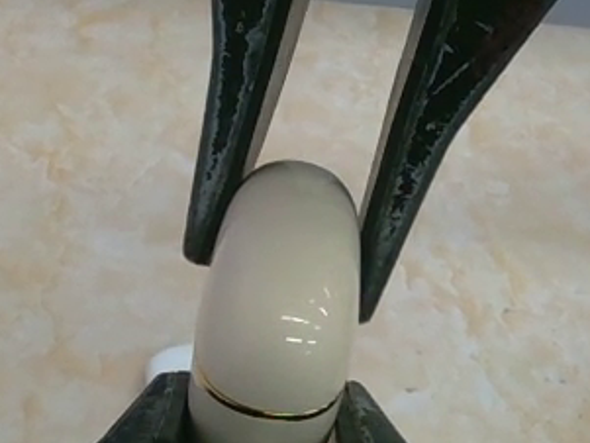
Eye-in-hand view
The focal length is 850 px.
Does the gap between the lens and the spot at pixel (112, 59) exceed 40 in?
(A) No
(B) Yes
A
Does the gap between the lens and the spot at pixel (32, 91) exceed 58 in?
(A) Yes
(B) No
B
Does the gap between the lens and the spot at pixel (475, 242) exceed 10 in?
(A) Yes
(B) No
A
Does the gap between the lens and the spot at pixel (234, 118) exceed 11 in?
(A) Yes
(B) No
B
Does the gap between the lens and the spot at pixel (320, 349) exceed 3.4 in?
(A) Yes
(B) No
A
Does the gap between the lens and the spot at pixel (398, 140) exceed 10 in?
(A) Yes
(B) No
B
